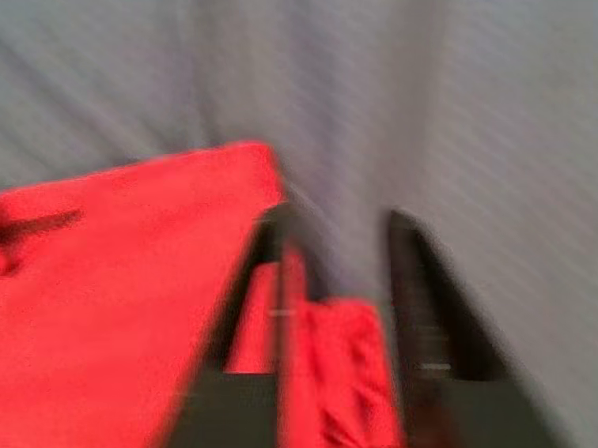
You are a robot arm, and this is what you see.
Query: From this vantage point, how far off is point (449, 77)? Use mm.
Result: About 225 millimeters.
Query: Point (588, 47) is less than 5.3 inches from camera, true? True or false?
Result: False.
